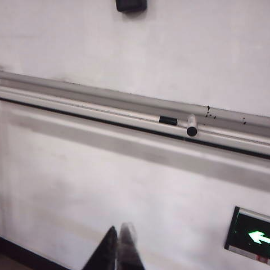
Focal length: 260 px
The board located at <209, 50> has a depth from the camera of 45 cm.
Between the surface at <33, 162> and the surface at <74, 27>, the object deeper in the scene is the surface at <33, 162>.
Comparing the ledge located at <97, 101> and the surface at <53, 184>, the smaller distance from the camera belongs to the ledge located at <97, 101>.
